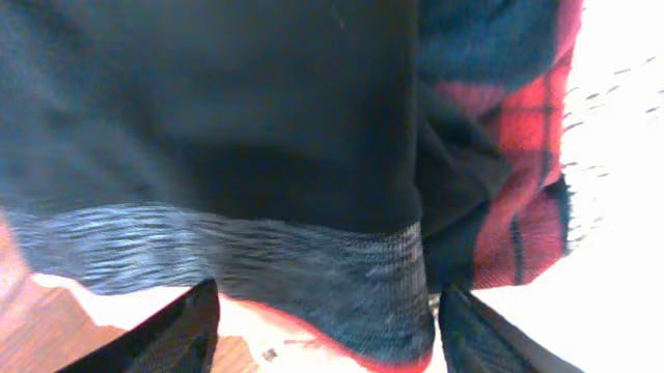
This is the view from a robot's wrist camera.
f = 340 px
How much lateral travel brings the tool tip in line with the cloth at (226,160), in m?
0.031 metres left
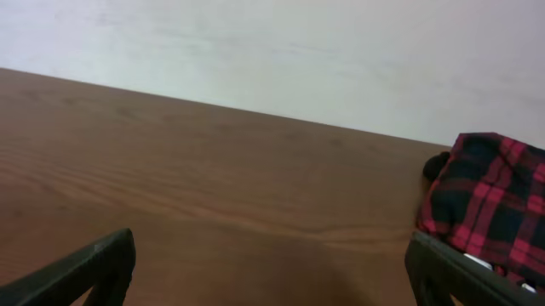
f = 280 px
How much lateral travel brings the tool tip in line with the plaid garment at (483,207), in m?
0.253 metres right
